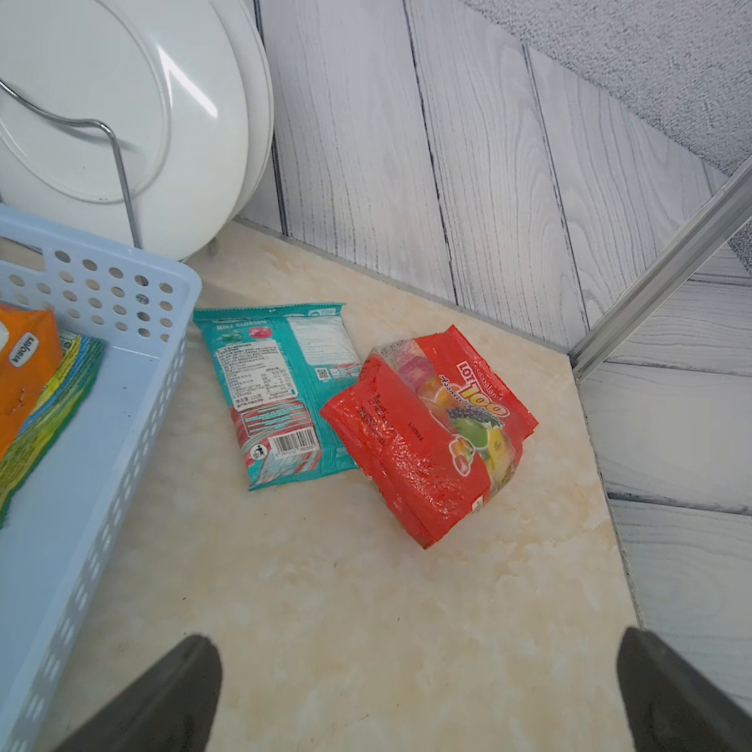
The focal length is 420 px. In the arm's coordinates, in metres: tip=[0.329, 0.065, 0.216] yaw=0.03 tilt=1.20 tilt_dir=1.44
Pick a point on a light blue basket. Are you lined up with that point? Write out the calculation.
Light blue basket: pixel (18, 575)
Where the gripper would land, going straight down: (283, 725)
Error right in the image ≈ -0.152 m
Error up in the image ≈ 0.054 m
Image right, in the arm's axes = (cos(yaw), sin(yaw)) = (cos(0.03), sin(0.03)) = (1.000, 0.030)
Image up, in the arm's axes = (-sin(yaw), cos(yaw)) = (-0.030, 1.000)
Move = error right × image right + error up × image up = -0.152 × (1.000, 0.030) + 0.054 × (-0.030, 1.000) = (-0.154, 0.049) m
Target = tip + move = (0.329, 0.065) + (-0.154, 0.049) = (0.175, 0.114) m
Distance to move = √((-0.154)² + 0.049²) = 0.162 m
Lined up (within 0.02 m)? 0.162 ≥ 0.02, so no
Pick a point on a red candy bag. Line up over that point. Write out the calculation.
Red candy bag: pixel (432, 424)
Where the gripper would land, going straight down: (283, 725)
Error right in the image ≈ 0.065 m
Error up in the image ≈ 0.174 m
Image right, in the arm's axes = (cos(yaw), sin(yaw)) = (cos(0.03), sin(0.03)) = (1.000, 0.030)
Image up, in the arm's axes = (-sin(yaw), cos(yaw)) = (-0.030, 1.000)
Move = error right × image right + error up × image up = 0.065 × (1.000, 0.030) + 0.174 × (-0.030, 1.000) = (0.060, 0.176) m
Target = tip + move = (0.329, 0.065) + (0.060, 0.176) = (0.389, 0.241) m
Distance to move = √(0.060² + 0.176²) = 0.186 m
Already lined up (within 0.02 m)? 0.186 ≥ 0.02, so no
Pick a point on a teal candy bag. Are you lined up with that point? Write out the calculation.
Teal candy bag: pixel (286, 361)
Where the gripper would land, going straight down: (283, 725)
Error right in the image ≈ -0.051 m
Error up in the image ≈ 0.229 m
Image right, in the arm's axes = (cos(yaw), sin(yaw)) = (cos(0.03), sin(0.03)) = (1.000, 0.030)
Image up, in the arm's axes = (-sin(yaw), cos(yaw)) = (-0.030, 1.000)
Move = error right × image right + error up × image up = -0.051 × (1.000, 0.030) + 0.229 × (-0.030, 1.000) = (-0.058, 0.227) m
Target = tip + move = (0.329, 0.065) + (-0.058, 0.227) = (0.271, 0.292) m
Distance to move = √((-0.058)² + 0.227²) = 0.234 m
Lined up (within 0.02 m)? 0.234 ≥ 0.02, so no
